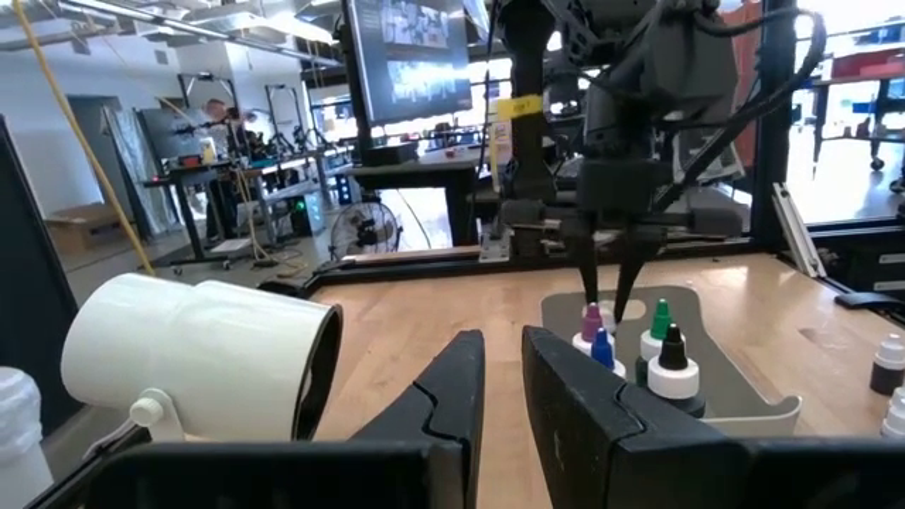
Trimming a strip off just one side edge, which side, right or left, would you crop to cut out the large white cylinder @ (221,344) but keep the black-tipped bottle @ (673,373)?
Left
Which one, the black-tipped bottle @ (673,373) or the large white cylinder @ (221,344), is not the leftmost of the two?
The black-tipped bottle
